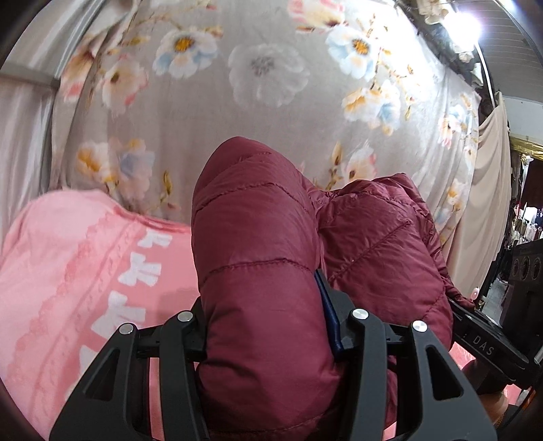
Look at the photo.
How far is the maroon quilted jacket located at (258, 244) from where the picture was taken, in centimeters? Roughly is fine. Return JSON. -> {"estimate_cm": 10}
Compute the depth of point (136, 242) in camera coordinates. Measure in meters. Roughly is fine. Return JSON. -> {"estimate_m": 0.47}
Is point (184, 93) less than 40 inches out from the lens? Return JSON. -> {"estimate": true}
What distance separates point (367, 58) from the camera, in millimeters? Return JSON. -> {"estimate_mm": 482}
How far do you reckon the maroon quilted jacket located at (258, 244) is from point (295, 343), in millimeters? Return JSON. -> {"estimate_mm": 48}
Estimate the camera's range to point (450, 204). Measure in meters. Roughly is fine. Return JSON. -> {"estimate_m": 0.75}
